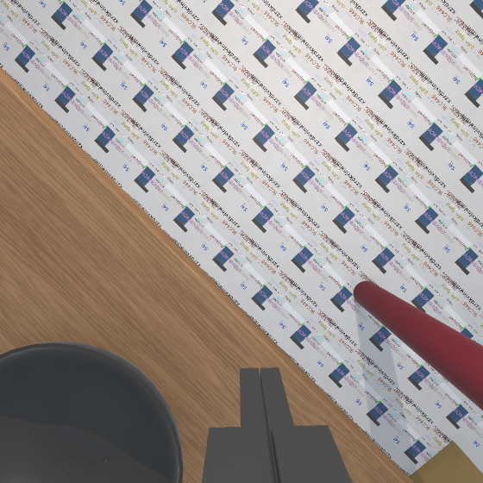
Which way is the bowl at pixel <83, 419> from the fingertips, left or right, and how far? Measure in millimeters. Answer in JSON. Positive means right.
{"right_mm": -157}
Quick one: in the hand's frame, is the spot at pixel <25, 288> up or down from the tool line, and how far? Measure in millimeters. Answer in JSON. Use signs: + is down.
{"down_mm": -16}
How far do I need to slide sideways to line up with the spot at pixel <25, 288>? Measure in millimeters. Answer in JSON. Use signs: + is right.
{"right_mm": -210}
If the end effector should aim straight at the spot at pixel <236, 421>, what in-plane move is needed? Measure in millimeters. Answer in JSON. Positive means right and down.
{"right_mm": -12, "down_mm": 108}
